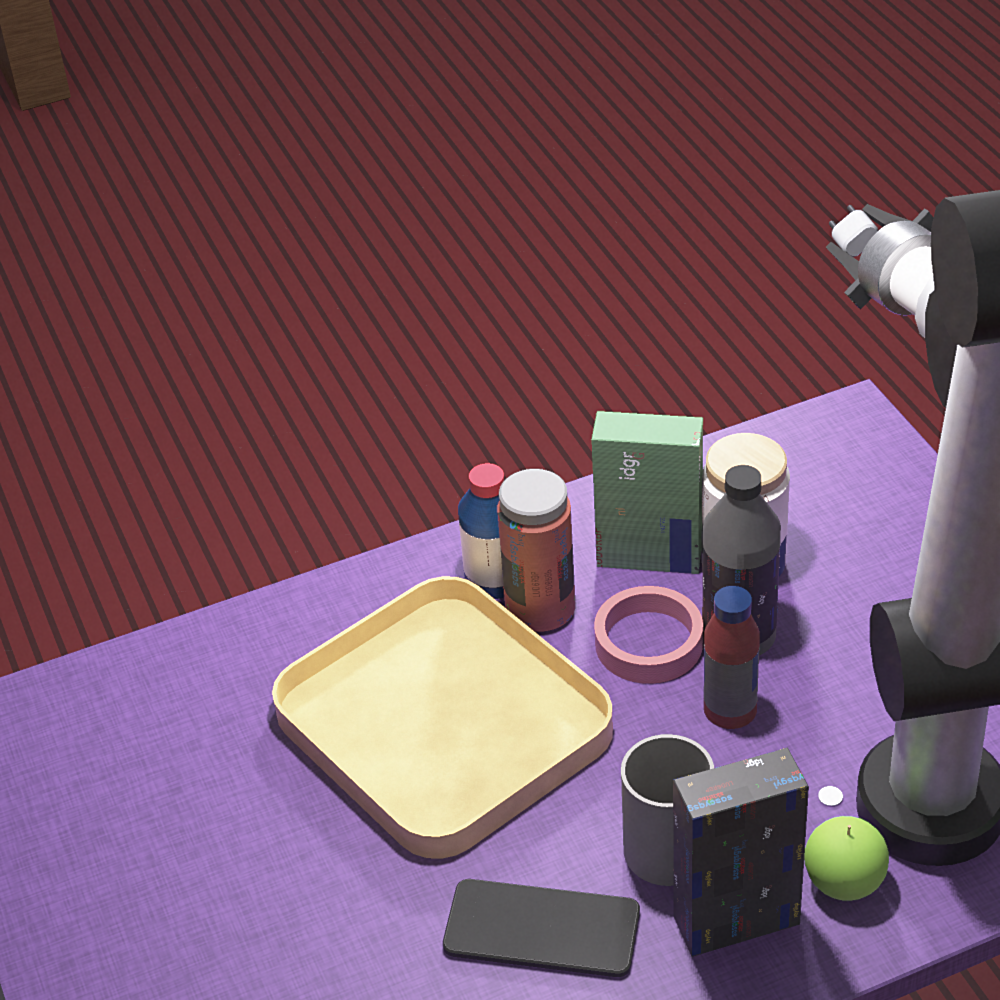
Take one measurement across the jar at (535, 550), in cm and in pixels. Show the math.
Actual size: about 6.1 cm
Edge pixels: (501, 552), (572, 548)
Apparent size = sqrt((572 - 501)^2 + (552 - 548)^2) = 71 px
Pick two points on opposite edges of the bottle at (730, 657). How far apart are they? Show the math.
Actual size: about 4.4 cm
Edge pixels: (704, 657), (758, 657)
Apparent size = 758 - 704 = 54 px
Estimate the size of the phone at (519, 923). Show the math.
Actual size: about 14.6 cm
Edge pixels: (449, 915), (635, 938)
Apparent size = sqrt((635 - 449)^2 + (938 - 915)^2) = 187 px
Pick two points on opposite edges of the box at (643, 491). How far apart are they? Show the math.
Actual size: about 9.4 cm
Edge pixels: (594, 491), (701, 493)
Apparent size = sqrt((701 - 594)^2 + (493 - 491)^2) = 107 px
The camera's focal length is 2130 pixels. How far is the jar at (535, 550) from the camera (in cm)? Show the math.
Depth = focal length * actual size / apparent size = 2130 * 6.1 / 71 = 183.0 cm
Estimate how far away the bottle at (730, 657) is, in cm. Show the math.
Depth = focal length * actual size / apparent size = 2130 * 4.4 / 54 = 173.6 cm
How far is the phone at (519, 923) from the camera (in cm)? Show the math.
Depth = focal length * actual size / apparent size = 2130 * 14.6 / 187 = 166.3 cm
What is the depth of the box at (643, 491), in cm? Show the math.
Depth = focal length * actual size / apparent size = 2130 * 9.4 / 107 = 187.1 cm
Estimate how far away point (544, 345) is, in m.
3.443
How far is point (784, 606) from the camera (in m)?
1.884
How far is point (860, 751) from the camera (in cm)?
175.8
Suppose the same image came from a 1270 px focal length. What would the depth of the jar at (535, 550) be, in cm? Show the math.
Depth = focal length * actual size / apparent size = 1270 * 6.1 / 71 = 109.1 cm
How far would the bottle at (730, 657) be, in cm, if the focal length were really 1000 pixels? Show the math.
Depth = focal length * actual size / apparent size = 1000 * 4.4 / 54 = 81.5 cm
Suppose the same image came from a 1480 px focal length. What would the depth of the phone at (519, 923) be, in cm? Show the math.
Depth = focal length * actual size / apparent size = 1480 * 14.6 / 187 = 115.6 cm
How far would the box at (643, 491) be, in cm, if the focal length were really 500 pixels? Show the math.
Depth = focal length * actual size / apparent size = 500 * 9.4 / 107 = 43.9 cm
